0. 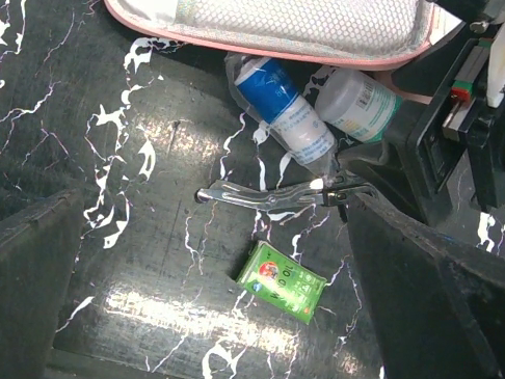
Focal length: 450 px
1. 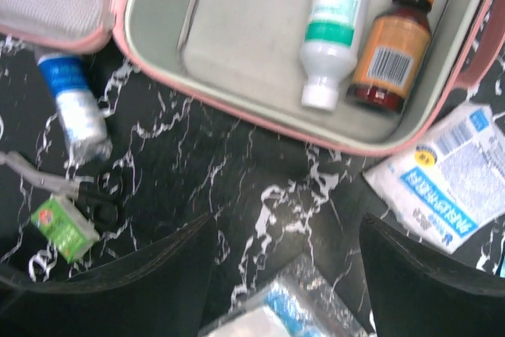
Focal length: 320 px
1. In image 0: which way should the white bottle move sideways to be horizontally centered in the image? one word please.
left
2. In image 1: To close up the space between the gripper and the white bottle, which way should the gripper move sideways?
right
